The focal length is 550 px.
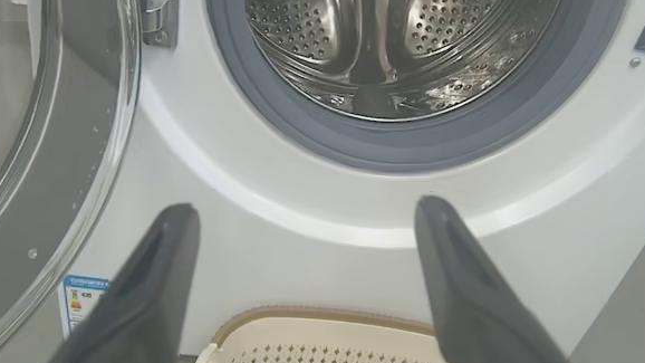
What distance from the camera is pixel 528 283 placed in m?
0.582

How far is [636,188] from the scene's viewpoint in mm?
511

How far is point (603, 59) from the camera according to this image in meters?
0.449

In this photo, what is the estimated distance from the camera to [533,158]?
508 mm

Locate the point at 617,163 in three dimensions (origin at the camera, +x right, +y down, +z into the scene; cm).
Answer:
(26.0, -1.6, 49.2)

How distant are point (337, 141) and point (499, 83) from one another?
0.513 feet

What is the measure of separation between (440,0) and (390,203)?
0.334 metres

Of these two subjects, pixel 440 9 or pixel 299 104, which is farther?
pixel 440 9

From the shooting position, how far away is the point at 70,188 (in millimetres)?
323

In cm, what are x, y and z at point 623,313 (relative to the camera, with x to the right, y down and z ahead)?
(43.6, 19.0, 83.2)

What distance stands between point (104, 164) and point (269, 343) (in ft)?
1.060

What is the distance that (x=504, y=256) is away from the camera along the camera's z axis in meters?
0.556

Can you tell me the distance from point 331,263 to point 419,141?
0.483ft

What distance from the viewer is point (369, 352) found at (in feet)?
1.971

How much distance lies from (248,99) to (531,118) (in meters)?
0.246

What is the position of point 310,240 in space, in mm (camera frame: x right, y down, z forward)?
(-11, 54, 536)

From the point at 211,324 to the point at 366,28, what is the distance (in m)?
0.426

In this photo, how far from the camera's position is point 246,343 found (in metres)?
0.569

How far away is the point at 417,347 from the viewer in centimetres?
59.3
